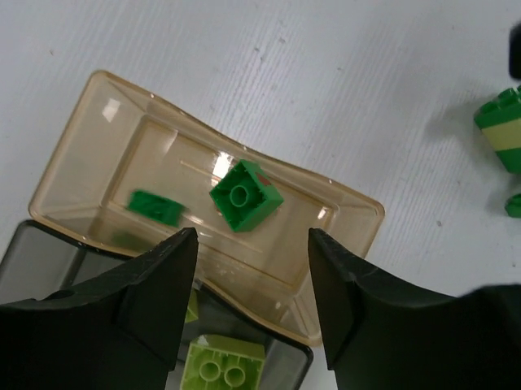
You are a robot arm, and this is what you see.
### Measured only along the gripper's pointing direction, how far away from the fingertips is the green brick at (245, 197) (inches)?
1.5

